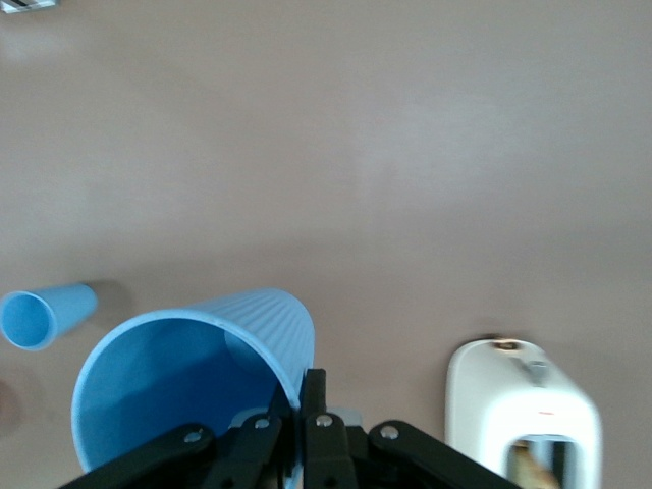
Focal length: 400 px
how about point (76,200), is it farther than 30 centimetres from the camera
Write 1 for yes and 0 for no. 1
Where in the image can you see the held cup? (195,378)
